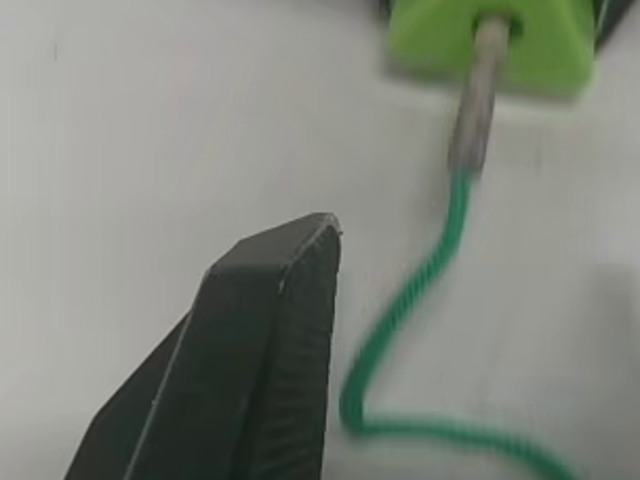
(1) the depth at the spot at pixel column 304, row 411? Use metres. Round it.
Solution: 0.08 metres.
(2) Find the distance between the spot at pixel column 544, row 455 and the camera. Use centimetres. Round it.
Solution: 10 centimetres.
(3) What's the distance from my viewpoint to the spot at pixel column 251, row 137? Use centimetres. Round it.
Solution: 12 centimetres.
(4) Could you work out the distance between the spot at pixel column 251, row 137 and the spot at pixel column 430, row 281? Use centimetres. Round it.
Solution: 3 centimetres.
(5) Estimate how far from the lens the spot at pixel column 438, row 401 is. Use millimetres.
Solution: 102 millimetres.
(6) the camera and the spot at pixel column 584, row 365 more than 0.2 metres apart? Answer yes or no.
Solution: No.
